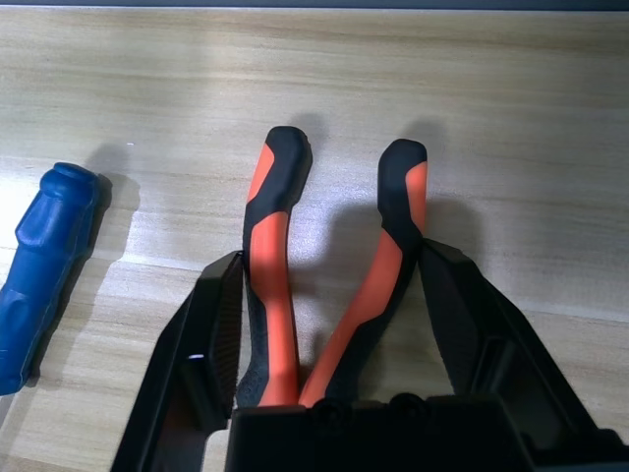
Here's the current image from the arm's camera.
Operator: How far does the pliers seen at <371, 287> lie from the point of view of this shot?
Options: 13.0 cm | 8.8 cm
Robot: 13.0 cm
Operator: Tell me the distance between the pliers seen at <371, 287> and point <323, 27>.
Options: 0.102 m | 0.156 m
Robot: 0.102 m
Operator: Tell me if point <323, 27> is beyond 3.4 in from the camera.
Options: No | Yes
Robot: Yes
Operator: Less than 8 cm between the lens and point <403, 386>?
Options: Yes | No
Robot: No
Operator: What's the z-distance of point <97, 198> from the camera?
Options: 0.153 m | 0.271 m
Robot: 0.153 m
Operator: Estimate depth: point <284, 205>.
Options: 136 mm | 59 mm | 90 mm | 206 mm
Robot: 136 mm
